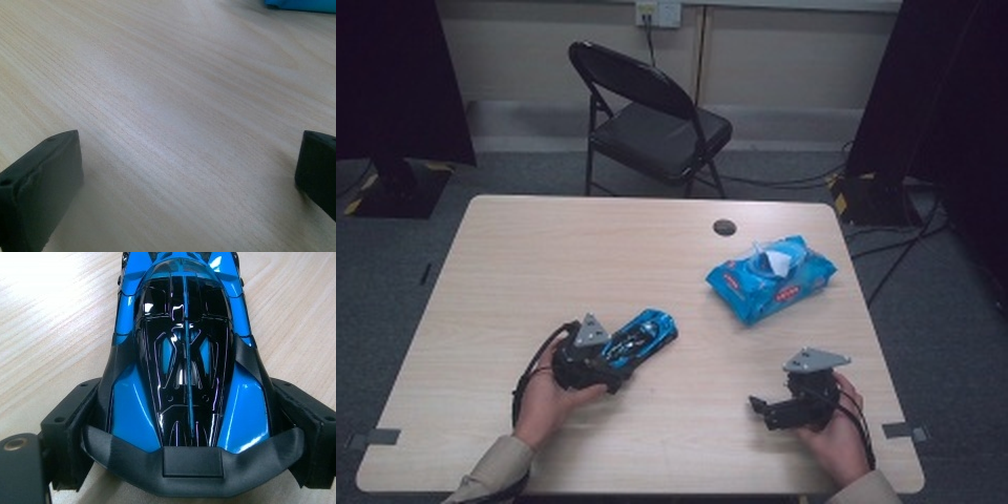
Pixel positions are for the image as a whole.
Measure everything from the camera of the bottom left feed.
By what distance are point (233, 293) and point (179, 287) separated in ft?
0.096

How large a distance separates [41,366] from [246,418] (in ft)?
0.344

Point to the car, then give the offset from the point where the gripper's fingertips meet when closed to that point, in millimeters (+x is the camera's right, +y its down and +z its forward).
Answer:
(185, 357), offset (0, -14, -37)

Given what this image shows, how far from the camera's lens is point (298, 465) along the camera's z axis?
0.071 m

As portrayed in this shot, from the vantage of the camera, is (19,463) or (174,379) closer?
(19,463)

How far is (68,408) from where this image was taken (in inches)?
2.70

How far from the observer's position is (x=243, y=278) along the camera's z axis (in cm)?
15.9

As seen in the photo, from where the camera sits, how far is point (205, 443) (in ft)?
0.222

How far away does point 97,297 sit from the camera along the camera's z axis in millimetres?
146

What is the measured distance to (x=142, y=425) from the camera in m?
0.069

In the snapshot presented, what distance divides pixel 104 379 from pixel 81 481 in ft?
0.108

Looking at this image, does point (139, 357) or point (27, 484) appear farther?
point (139, 357)

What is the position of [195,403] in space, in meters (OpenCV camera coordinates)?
(0.009, 0.008, 0.071)

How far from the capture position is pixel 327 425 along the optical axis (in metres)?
0.061

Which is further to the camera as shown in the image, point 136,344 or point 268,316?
point 268,316

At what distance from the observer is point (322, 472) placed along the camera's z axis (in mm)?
66

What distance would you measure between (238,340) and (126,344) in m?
0.042

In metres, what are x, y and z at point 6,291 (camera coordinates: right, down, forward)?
(-0.107, -0.058, 0.147)
